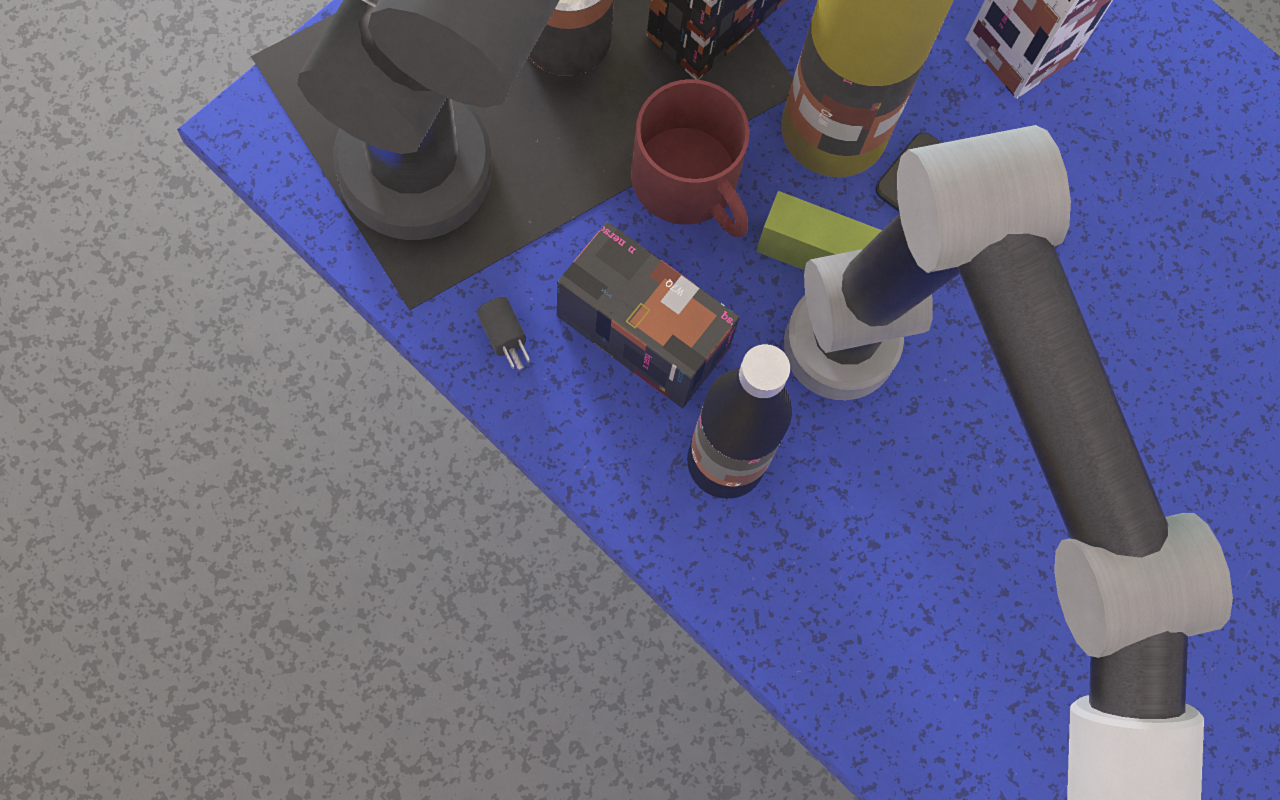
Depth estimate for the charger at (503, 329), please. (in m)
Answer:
Approximately 1.21 metres.
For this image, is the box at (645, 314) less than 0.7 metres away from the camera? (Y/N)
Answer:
N.
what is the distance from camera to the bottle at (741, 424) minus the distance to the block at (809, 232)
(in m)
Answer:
Approximately -0.17 metres.
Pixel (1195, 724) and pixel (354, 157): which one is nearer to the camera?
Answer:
Pixel (1195, 724).
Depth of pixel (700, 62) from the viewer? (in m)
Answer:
Approximately 1.28 metres.
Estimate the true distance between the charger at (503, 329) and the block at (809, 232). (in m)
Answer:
Approximately 0.24 metres.
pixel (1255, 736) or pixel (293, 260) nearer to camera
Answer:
Pixel (1255, 736).
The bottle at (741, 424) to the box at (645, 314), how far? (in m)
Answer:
Approximately 0.15 metres.
